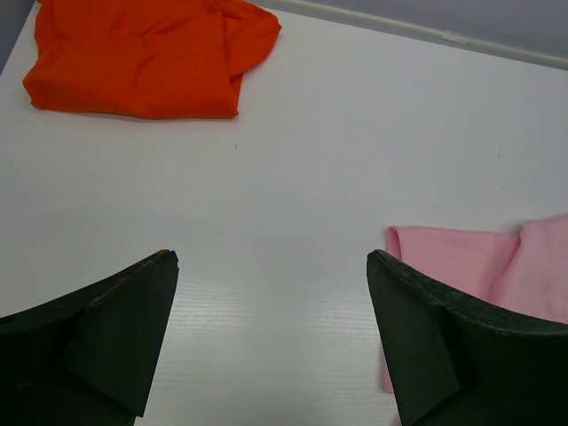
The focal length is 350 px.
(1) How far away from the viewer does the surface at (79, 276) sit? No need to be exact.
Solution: roughly 34 cm
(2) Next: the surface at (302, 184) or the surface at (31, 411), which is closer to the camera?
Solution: the surface at (31, 411)
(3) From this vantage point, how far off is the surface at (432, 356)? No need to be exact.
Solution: roughly 8 cm
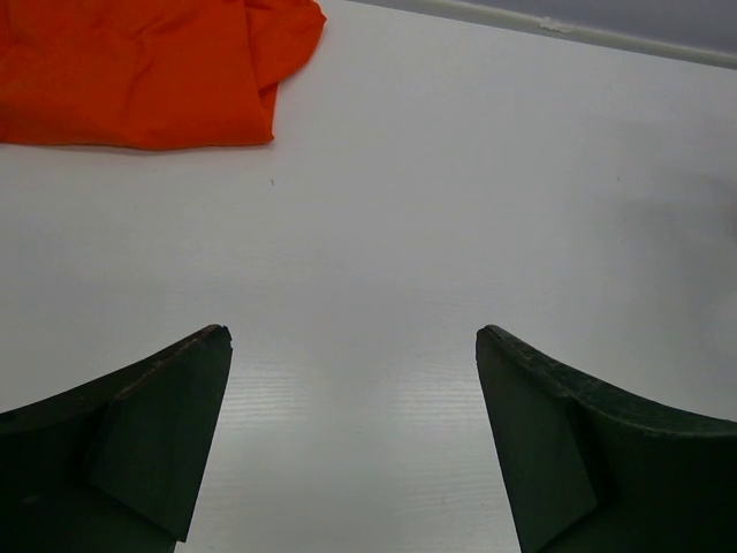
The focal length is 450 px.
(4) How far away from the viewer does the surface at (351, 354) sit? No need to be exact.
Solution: roughly 36 cm
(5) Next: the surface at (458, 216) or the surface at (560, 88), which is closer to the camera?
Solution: the surface at (458, 216)
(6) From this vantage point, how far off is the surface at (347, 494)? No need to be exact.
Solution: roughly 33 cm
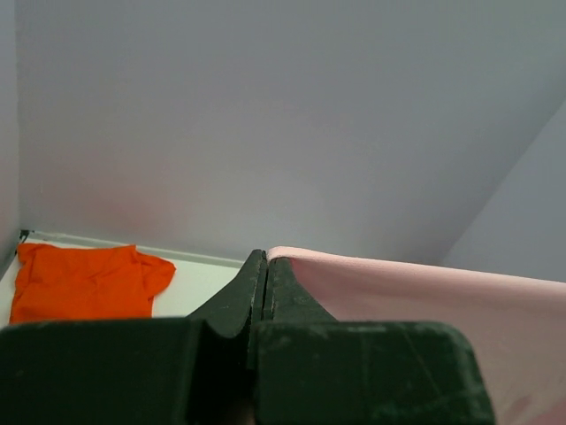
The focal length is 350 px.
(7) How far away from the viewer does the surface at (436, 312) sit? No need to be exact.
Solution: roughly 18 cm
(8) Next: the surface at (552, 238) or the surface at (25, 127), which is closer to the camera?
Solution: the surface at (25, 127)
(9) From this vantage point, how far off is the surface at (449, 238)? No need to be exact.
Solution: roughly 109 cm
